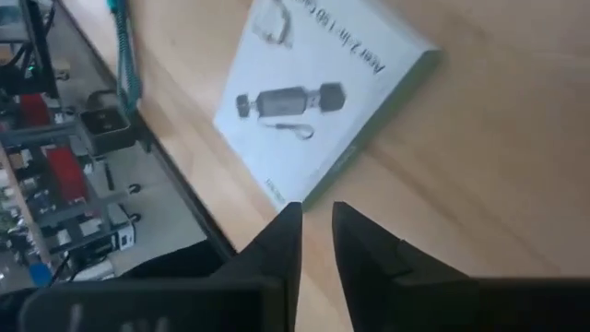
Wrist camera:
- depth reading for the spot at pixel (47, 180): 79.7 inches.
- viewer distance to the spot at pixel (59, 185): 81.0 inches.
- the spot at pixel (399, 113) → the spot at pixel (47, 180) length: 101.1 inches.
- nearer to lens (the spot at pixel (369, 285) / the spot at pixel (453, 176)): The spot at pixel (369, 285).
